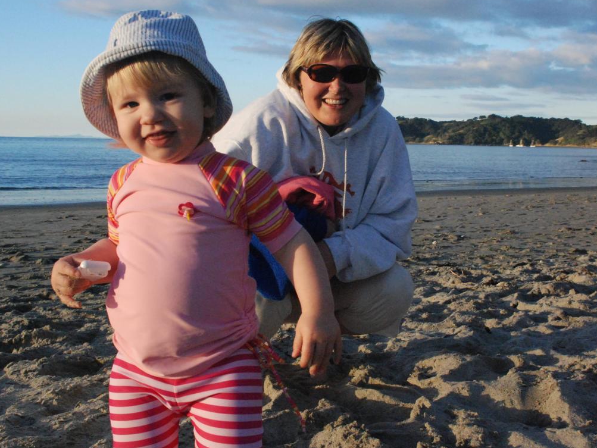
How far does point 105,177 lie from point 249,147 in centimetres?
1834

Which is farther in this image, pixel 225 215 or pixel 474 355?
pixel 474 355

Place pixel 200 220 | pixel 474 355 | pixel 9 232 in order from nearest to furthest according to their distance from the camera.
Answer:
pixel 200 220
pixel 474 355
pixel 9 232

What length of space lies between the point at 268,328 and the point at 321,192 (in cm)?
86

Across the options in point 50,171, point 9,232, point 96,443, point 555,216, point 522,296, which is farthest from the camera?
point 50,171

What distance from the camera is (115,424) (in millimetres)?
1838

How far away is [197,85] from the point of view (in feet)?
6.48

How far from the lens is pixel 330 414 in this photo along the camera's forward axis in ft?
8.82

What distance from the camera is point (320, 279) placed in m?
1.91

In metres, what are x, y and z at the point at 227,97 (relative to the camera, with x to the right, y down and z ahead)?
(-0.24, -0.43, 2.08)

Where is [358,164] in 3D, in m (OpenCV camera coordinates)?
(0.30, -0.30, 3.10)

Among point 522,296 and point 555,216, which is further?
point 555,216

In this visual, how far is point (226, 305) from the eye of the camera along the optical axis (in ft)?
6.09

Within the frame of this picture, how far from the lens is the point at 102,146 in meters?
57.0

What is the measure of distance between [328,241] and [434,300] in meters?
1.97

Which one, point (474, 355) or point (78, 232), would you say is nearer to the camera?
point (474, 355)

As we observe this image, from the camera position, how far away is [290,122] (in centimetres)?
302

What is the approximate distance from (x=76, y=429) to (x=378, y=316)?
1.52 metres

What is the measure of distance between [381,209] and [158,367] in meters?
1.63

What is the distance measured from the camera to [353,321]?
3.20 meters

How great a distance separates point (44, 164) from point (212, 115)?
26560mm

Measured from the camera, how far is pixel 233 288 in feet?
6.16

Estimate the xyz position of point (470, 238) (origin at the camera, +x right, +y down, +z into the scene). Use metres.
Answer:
(2.13, 0.18, 7.60)
